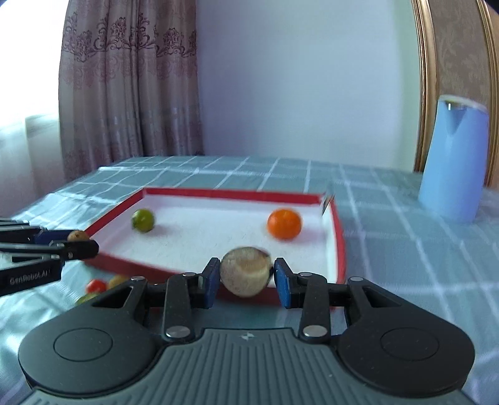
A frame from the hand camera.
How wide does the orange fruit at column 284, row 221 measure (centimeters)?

That'd be about 4.5 centimeters.

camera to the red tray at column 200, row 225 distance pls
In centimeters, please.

It's roughly 34.3 centimeters from the lens.

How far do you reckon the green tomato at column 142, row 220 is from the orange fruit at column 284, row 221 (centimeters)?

20.0 centimeters

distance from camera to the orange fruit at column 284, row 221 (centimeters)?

Approximately 29.2 centimeters.

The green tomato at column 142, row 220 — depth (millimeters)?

About 314 millimeters.

